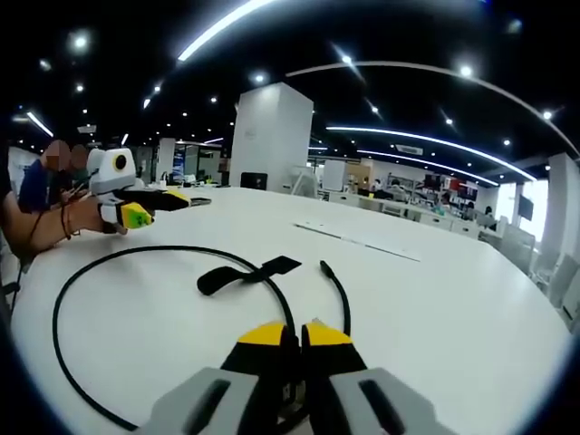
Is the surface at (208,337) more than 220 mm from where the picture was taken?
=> No
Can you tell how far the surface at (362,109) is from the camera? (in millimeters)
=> ~3303 mm
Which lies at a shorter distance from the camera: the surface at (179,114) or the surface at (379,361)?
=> The surface at (379,361)
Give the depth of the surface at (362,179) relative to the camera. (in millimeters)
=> ~2574 mm
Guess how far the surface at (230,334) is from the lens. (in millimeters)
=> ~120 mm
